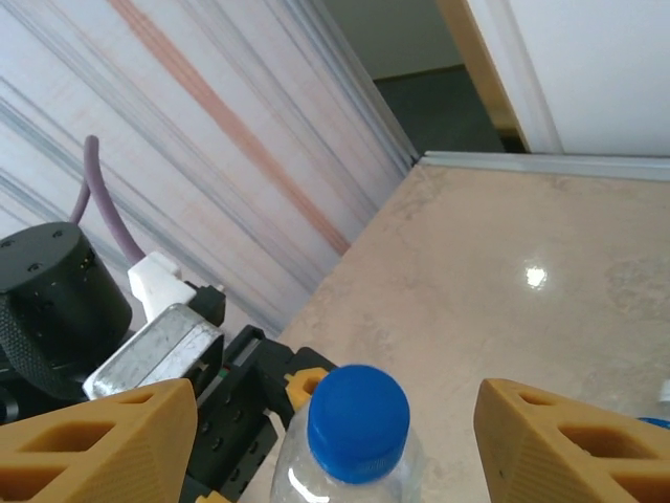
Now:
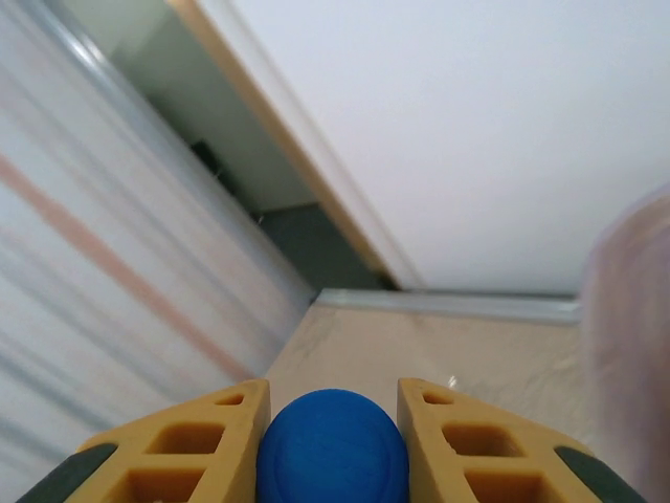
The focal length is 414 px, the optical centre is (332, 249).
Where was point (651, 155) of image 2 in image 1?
out of view
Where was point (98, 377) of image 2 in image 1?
[191, 215]
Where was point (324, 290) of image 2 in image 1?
[428, 152]
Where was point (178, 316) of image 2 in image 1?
[271, 161]
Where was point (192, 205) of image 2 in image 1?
[289, 29]
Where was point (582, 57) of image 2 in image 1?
out of view
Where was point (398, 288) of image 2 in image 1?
[526, 150]
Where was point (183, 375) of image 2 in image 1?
[274, 225]
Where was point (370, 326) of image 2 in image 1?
[490, 188]
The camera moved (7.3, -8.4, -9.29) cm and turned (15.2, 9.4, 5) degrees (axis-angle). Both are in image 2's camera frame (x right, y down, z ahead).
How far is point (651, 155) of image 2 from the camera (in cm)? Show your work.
In image 1: out of view, so can't triangulate
Depth by eye ≈ 46.2 cm
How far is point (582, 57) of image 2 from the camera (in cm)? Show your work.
In image 1: out of view, so can't triangulate
Depth by eye ≈ 42.6 cm
